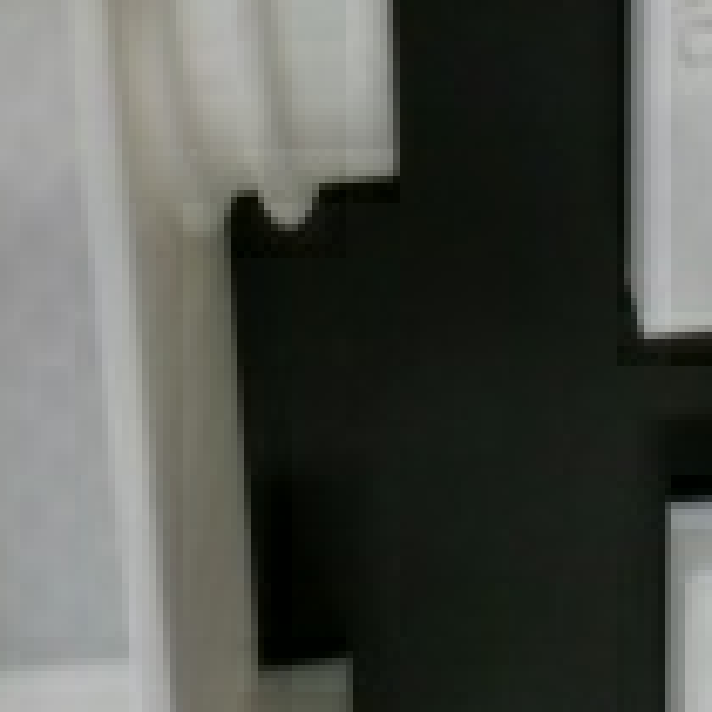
Subtracting the depth of the spot at 335,64 from that of the spot at 376,294 gives 1.8 inches.
The depth at the spot at 579,532 is 6.1 inches.
Between the spot at 335,64 and the spot at 111,77, the distance is 0.8 inches.
The depth of the spot at 369,471 is 6.1 inches.
In camera coordinates, the spot at 111,77 has a depth of 3.9 inches.
